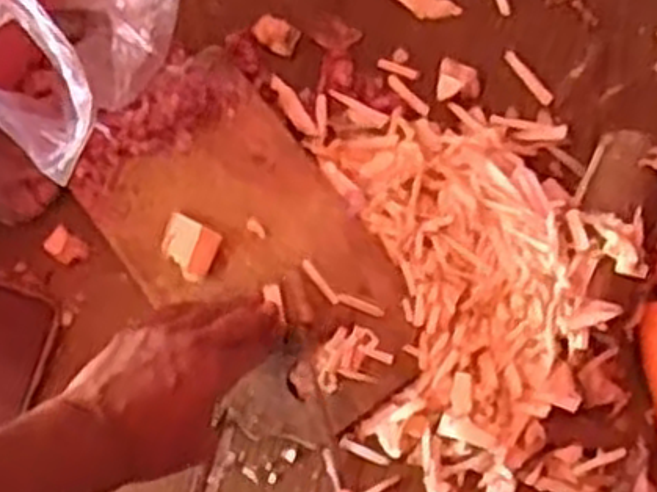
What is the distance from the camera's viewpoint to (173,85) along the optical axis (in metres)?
0.693

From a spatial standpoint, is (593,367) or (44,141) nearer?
(44,141)

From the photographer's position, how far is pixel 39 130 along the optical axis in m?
0.526

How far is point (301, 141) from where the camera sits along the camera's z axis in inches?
27.61

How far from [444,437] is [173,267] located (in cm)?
19.7

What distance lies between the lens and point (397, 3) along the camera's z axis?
74.3 centimetres

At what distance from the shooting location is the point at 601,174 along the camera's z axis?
698mm

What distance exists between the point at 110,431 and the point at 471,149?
305mm

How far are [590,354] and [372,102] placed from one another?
0.690 feet

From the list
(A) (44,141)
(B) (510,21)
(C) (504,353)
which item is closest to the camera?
(A) (44,141)

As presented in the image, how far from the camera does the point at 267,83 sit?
0.709 meters

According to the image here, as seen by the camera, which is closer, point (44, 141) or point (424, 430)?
point (44, 141)

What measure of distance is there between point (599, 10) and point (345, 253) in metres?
0.241

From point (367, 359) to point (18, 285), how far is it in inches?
8.98

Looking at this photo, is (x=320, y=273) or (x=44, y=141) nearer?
(x=44, y=141)

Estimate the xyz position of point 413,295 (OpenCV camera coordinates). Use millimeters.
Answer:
(51, 31, 675)

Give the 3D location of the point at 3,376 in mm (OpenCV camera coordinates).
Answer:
(-238, 96, 766)

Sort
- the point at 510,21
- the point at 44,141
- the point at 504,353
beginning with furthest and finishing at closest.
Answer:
the point at 510,21 → the point at 504,353 → the point at 44,141

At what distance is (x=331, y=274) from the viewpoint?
69.4 centimetres

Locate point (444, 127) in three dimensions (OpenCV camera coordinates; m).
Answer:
(0.073, -0.077, 0.711)

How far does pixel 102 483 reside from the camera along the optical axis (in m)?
0.520

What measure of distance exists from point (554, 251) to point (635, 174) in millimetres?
76

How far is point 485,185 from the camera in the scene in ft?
2.236
